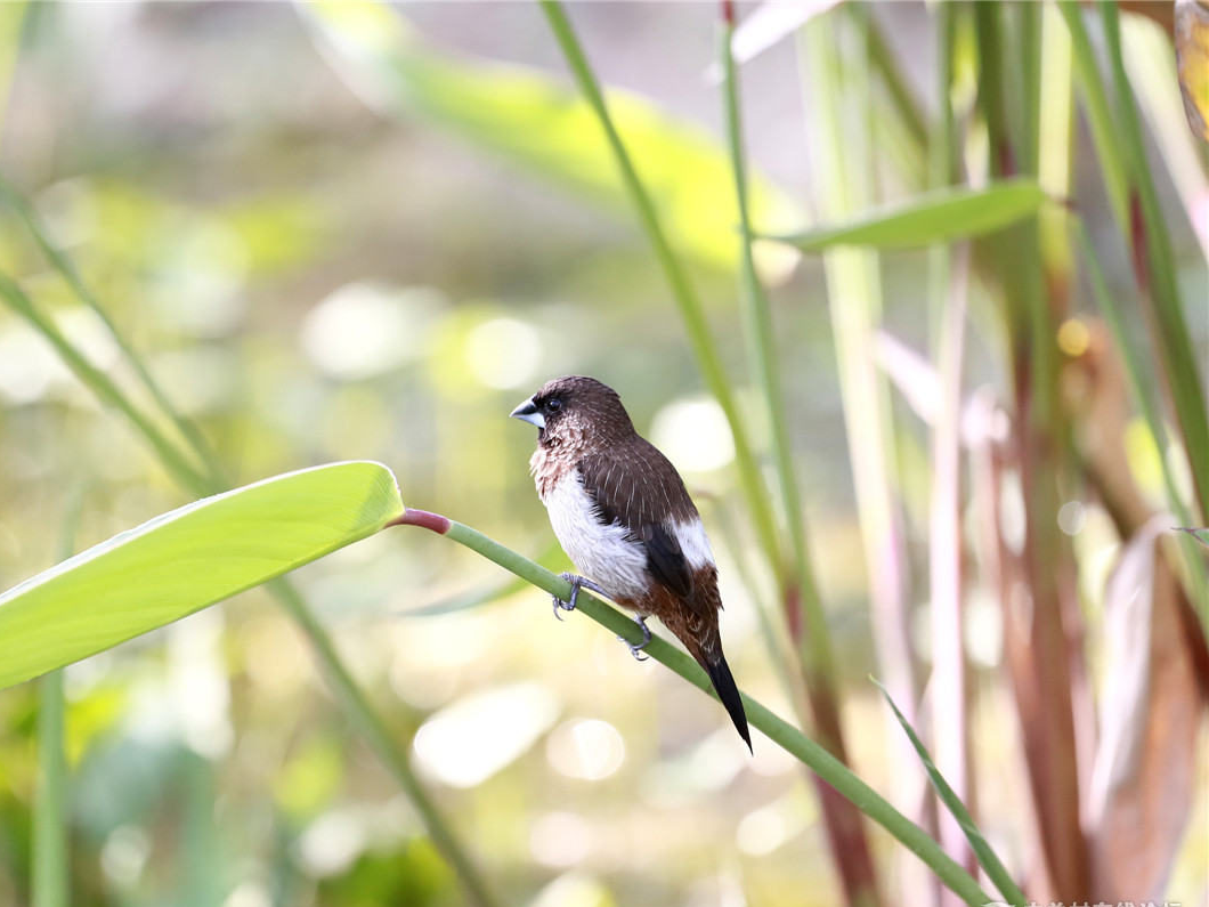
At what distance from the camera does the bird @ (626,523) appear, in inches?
About 13.9 inches
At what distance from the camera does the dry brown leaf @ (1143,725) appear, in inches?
About 19.9 inches
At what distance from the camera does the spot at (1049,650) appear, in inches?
About 20.8 inches
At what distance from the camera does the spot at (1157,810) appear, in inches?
About 20.0 inches
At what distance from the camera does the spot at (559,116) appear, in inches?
About 21.9 inches
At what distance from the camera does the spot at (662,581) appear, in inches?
About 13.9 inches
